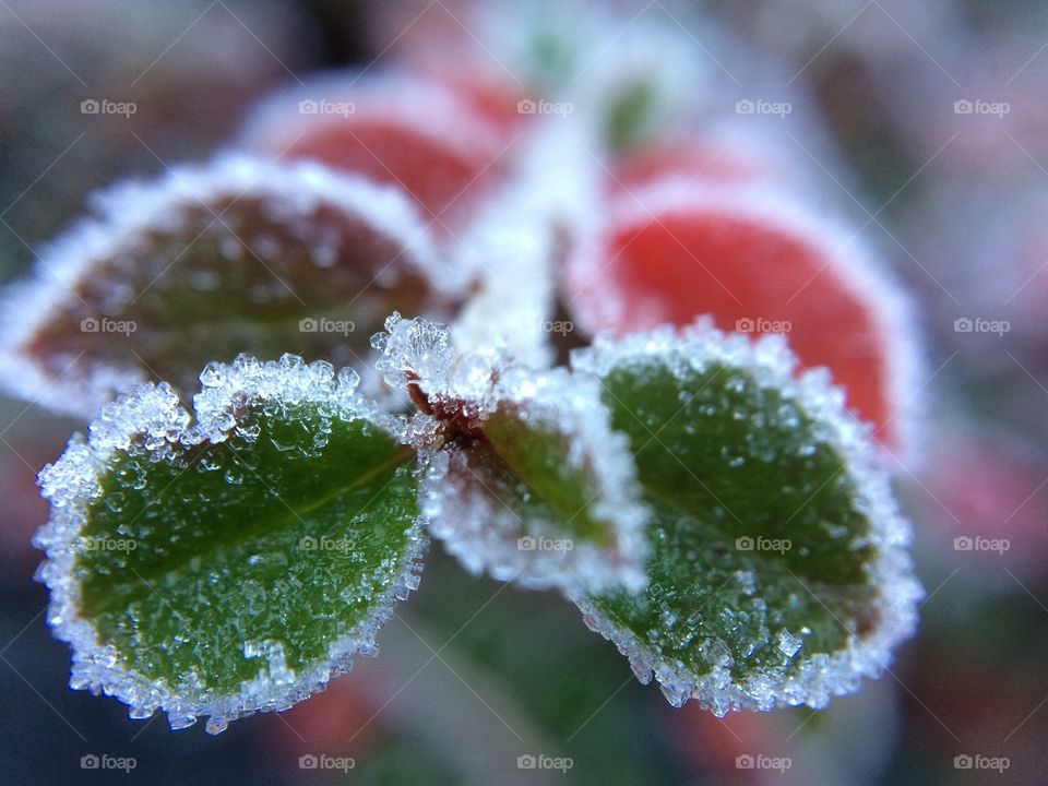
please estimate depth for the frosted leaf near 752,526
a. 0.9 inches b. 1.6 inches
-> b. 1.6 inches
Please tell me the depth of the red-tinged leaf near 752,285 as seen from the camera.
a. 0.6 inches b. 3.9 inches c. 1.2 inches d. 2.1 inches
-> d. 2.1 inches
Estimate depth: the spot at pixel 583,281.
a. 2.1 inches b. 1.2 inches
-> a. 2.1 inches
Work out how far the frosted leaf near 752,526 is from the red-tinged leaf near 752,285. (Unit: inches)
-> 0.6 inches
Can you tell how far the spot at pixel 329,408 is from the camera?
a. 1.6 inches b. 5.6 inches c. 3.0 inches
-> a. 1.6 inches
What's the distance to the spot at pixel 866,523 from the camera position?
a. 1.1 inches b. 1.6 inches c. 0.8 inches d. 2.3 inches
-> b. 1.6 inches
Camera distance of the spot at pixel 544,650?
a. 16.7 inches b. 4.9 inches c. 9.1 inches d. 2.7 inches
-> d. 2.7 inches
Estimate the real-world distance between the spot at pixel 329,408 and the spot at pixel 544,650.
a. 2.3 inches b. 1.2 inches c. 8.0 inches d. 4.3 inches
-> b. 1.2 inches
